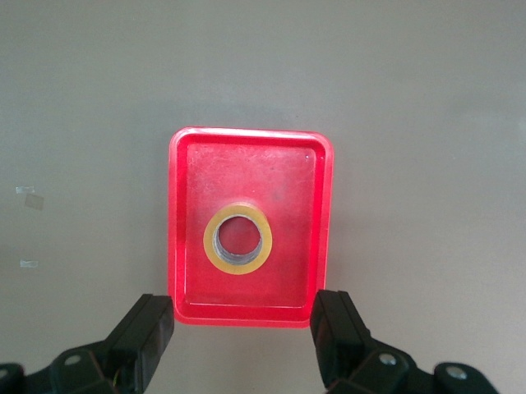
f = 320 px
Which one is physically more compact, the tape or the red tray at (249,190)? The tape
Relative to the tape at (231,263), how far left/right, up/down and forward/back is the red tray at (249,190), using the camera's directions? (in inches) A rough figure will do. 1 inch to the right, 5 inches up and 1 inch forward
